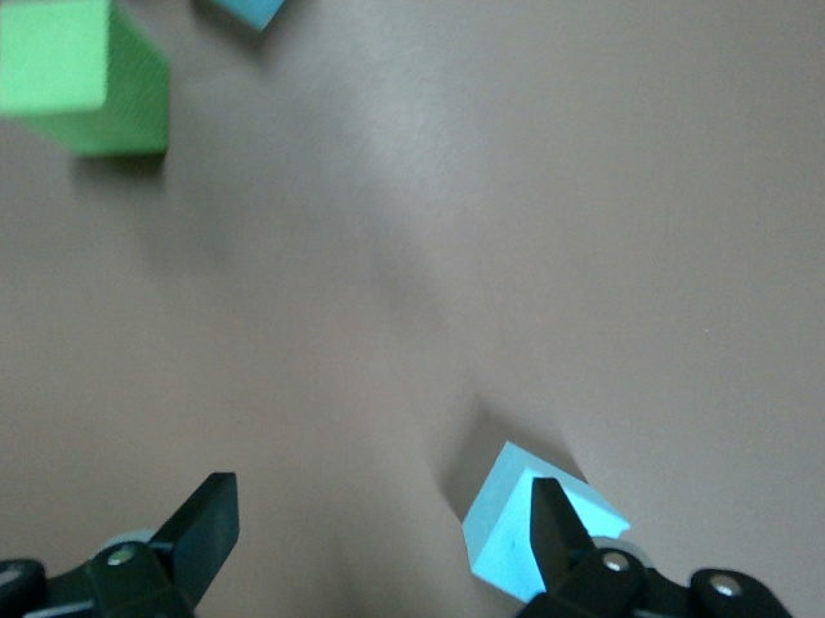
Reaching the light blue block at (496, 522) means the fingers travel 51 millimeters to the right, 49 millimeters down and 82 millimeters forward.
